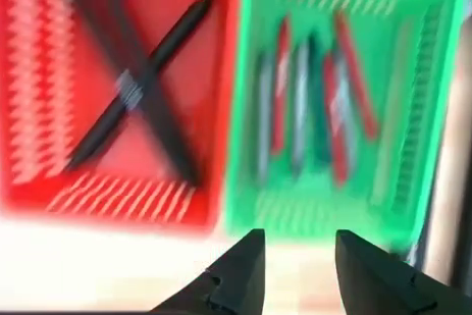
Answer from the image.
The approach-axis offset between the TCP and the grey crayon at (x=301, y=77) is 14 cm.
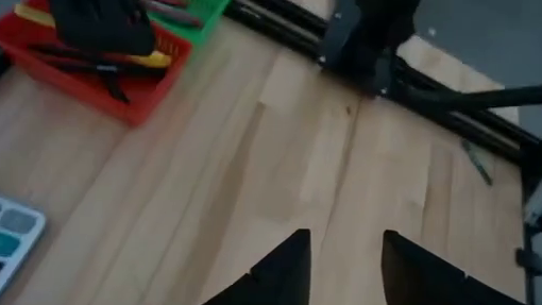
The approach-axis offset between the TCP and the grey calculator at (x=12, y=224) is 17 cm.
